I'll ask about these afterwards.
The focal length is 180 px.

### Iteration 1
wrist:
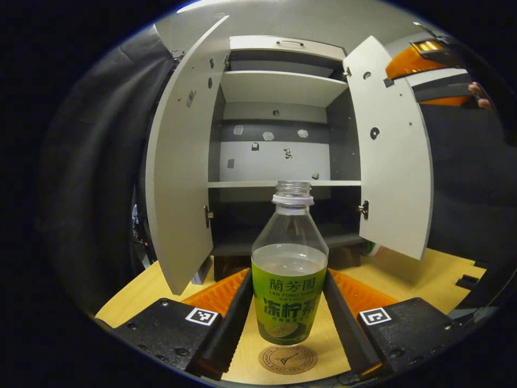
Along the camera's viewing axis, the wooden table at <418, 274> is 30.7 centimeters out.

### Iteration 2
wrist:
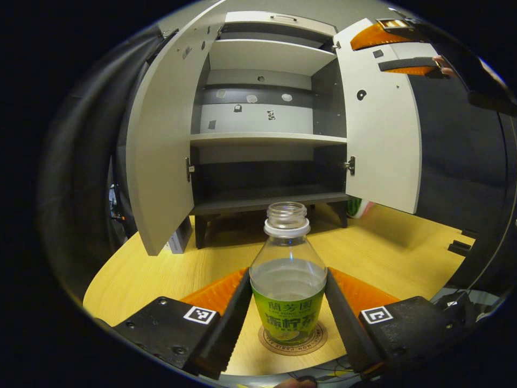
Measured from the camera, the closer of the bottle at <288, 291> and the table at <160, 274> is the bottle.
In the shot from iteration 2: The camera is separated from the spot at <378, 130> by 31.7 centimeters.
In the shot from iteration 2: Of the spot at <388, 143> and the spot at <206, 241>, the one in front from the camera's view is the spot at <388, 143>.
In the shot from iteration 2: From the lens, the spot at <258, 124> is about 63.9 centimeters away.
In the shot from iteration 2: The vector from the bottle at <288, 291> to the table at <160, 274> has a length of 38.7 centimeters.
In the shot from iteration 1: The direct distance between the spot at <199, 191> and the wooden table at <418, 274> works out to 70.6 centimeters.
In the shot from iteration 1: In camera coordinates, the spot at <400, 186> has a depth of 28.8 centimeters.
